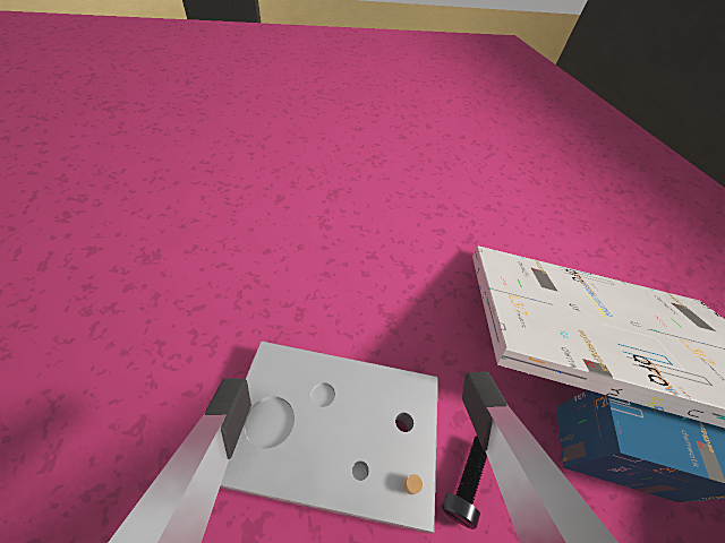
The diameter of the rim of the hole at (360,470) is 0.7 centimeters.
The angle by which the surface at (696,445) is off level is 0 degrees.
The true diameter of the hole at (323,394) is 1.2 centimeters.
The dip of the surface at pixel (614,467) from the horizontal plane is 90 degrees.
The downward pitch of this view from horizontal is 51 degrees.
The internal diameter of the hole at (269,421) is 2.2 centimeters.
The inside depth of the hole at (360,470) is 0.8 centimeters.
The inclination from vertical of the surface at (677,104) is 0 degrees.
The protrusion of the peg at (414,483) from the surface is 0.7 centimeters.
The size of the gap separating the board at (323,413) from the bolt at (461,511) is 0.5 centimeters.
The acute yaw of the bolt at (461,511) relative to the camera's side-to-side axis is 59 degrees.
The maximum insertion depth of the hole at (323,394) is 0.3 centimeters.
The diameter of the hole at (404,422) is 0.9 centimeters.
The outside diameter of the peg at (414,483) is 0.7 centimeters.
